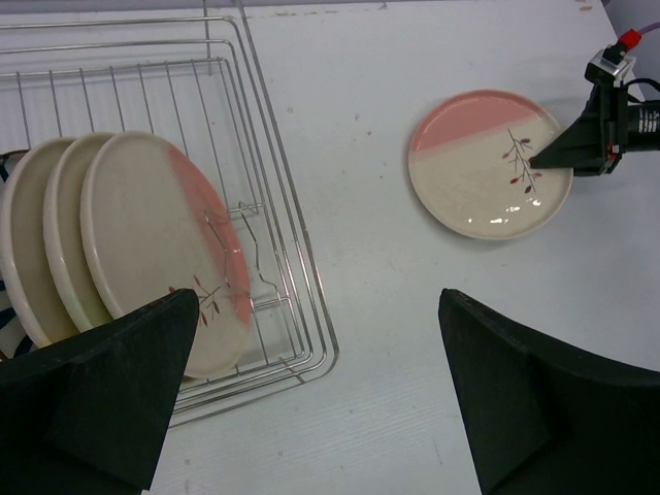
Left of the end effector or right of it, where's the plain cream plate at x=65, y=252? My answer: left.
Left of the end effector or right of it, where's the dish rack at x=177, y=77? My answer: left.
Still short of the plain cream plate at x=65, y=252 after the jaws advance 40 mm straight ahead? yes
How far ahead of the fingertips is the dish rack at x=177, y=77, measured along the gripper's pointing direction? 384 mm from the fingertips.
